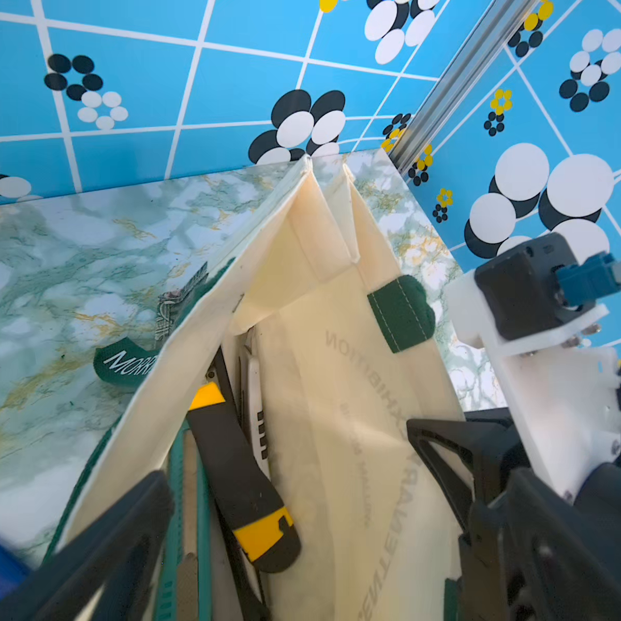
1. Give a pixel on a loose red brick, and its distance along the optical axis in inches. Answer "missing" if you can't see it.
missing
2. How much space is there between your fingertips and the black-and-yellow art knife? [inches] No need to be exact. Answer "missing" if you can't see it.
Around 8 in, I'd say.
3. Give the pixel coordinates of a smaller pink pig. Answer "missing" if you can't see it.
missing
